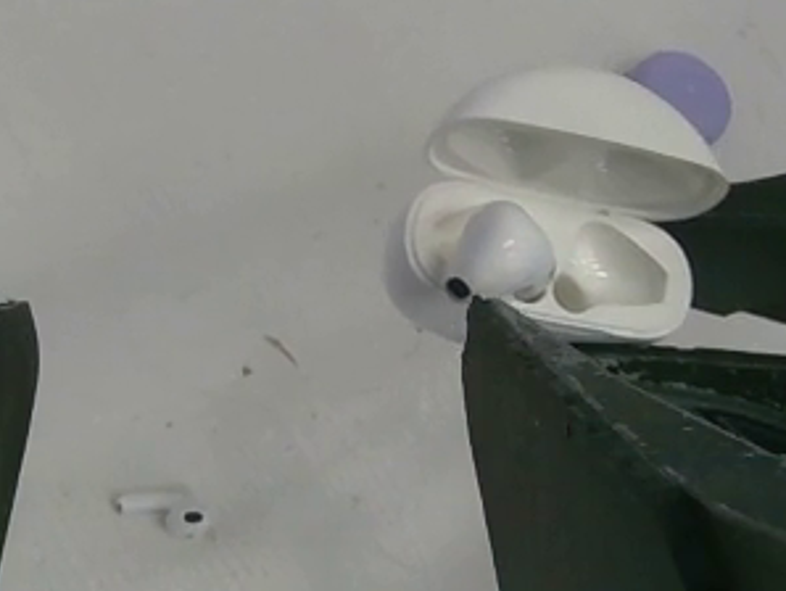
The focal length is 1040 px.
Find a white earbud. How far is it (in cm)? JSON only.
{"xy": [507, 259], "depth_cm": 15.6}
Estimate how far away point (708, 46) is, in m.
0.509
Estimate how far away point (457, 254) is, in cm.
16.1
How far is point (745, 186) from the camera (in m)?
0.170
